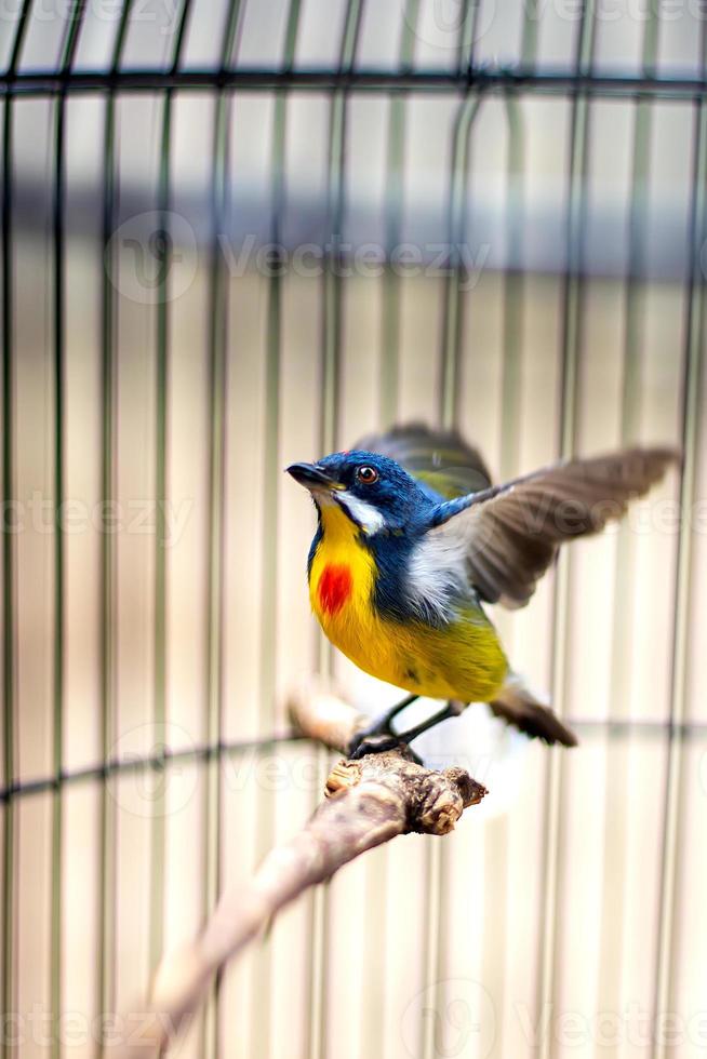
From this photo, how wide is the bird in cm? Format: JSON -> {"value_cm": 8.4}
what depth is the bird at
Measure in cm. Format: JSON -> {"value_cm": 32.1}
